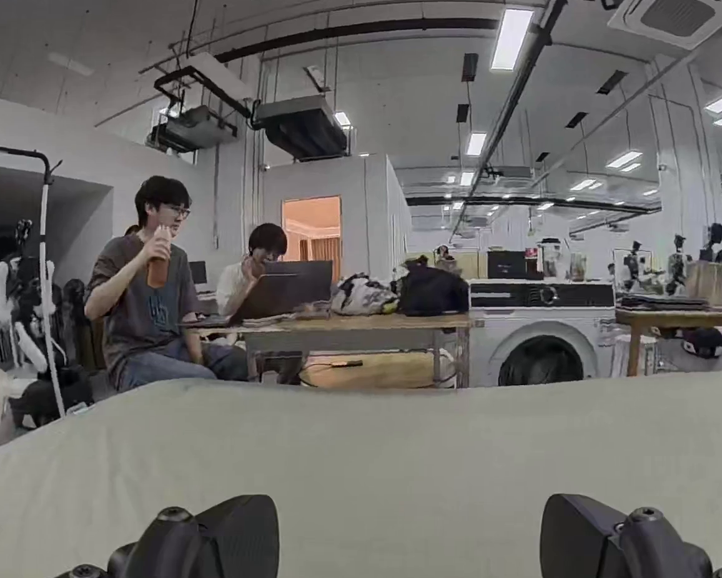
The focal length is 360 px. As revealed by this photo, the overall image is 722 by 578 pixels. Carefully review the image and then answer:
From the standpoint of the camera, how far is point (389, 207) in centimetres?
642.0

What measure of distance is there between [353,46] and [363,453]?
6801 millimetres

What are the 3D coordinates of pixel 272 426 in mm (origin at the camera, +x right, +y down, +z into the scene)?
(-190, 281, 693)

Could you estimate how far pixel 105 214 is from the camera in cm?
401.1

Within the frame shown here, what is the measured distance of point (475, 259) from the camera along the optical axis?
7159 mm

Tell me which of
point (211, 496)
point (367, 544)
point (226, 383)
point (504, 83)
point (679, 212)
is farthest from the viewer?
point (504, 83)

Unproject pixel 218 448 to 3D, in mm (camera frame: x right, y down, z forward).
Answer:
(-267, 280, 574)

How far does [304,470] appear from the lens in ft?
1.64

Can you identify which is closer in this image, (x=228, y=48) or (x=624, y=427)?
(x=624, y=427)

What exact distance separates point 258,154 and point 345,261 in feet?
8.54

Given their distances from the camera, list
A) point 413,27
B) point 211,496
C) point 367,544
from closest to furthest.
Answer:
point 367,544 → point 211,496 → point 413,27

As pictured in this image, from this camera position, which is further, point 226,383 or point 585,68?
point 585,68

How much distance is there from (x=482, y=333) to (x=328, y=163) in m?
5.70

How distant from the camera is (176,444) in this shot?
58.1 cm

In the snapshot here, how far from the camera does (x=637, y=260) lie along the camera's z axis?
4922mm

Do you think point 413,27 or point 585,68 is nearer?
point 413,27

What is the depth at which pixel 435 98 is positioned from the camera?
7483mm

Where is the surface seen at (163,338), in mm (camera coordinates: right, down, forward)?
(-795, 173, 1293)

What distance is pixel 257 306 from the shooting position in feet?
3.84

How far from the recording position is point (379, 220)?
20.337ft

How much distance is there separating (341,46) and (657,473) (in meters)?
6.97

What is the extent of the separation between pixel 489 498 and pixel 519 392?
502 mm

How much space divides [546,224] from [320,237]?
512.1 centimetres
